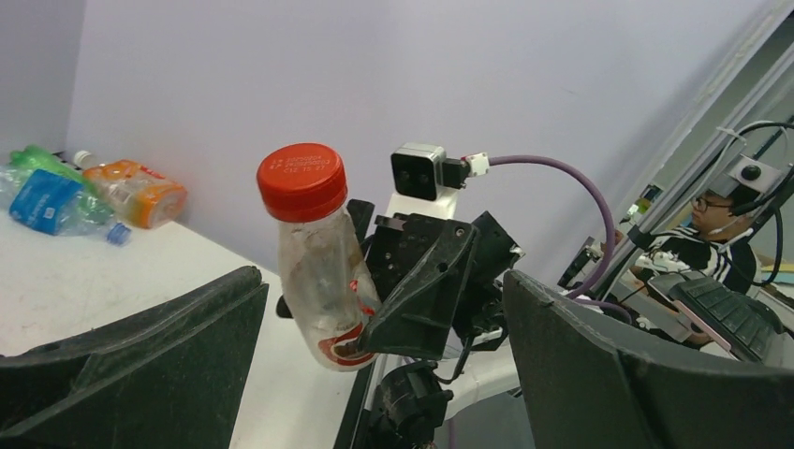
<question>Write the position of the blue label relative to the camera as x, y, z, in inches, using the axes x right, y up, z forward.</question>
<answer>(-21.0, 2.3, 24.2)</answer>
